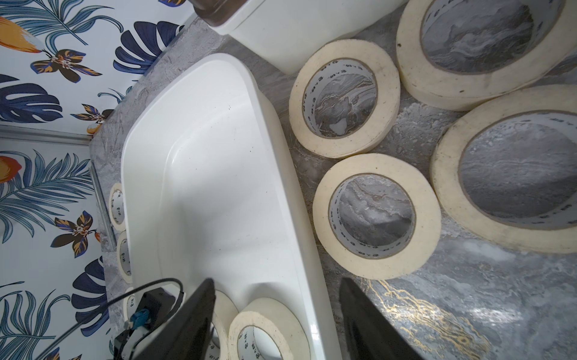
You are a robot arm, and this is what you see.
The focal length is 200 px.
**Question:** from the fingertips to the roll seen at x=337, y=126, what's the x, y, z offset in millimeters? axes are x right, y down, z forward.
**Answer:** [72, -108, 157]

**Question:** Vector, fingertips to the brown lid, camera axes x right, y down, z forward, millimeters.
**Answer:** [-52, -175, 69]

